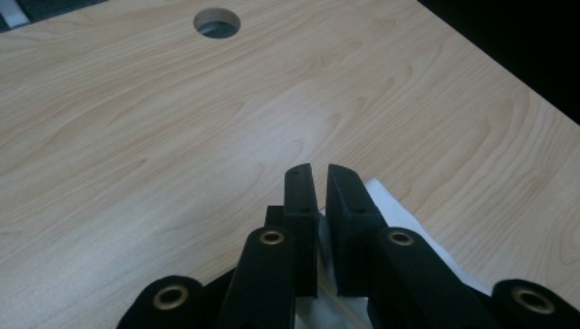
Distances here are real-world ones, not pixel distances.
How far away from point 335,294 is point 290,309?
0.032 metres

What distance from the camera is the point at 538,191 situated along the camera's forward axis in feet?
0.917

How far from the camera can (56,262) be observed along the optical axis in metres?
0.197

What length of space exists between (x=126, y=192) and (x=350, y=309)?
20.4 cm

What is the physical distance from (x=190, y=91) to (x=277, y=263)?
0.812 feet

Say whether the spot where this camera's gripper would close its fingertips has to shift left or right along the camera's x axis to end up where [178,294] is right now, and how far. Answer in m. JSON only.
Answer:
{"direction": "left", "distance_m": 0.031}

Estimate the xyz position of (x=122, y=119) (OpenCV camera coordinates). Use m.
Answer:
(-0.143, -0.038, 0.251)

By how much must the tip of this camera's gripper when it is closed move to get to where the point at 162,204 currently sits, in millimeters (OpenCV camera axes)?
(-106, 23, 110)

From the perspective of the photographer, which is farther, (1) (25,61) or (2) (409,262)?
(1) (25,61)

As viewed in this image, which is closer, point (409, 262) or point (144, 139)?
point (409, 262)

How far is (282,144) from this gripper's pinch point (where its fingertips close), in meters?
0.152

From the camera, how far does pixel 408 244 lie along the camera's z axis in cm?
6.6

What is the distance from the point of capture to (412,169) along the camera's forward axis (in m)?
0.270

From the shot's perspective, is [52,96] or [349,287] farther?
[52,96]

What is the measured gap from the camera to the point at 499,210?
0.264 metres

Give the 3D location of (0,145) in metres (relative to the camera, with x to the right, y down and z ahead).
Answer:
(-0.222, -0.015, 0.227)

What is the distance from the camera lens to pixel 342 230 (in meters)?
0.076

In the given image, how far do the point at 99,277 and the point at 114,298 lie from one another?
0.70 inches

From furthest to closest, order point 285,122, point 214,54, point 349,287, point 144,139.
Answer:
1. point 214,54
2. point 285,122
3. point 144,139
4. point 349,287

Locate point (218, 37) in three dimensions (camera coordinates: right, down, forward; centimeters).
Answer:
(-7.6, -13.4, 31.1)

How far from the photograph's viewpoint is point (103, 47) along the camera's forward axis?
0.283 meters

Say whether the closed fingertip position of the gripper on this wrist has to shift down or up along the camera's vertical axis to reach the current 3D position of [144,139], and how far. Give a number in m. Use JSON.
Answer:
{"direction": "up", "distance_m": 0.029}

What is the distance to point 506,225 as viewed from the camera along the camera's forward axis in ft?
0.846

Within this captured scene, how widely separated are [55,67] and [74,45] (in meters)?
0.030

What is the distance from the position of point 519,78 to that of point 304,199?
1.317ft

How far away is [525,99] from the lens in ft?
1.098

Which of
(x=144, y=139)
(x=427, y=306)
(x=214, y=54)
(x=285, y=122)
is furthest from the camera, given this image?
(x=214, y=54)
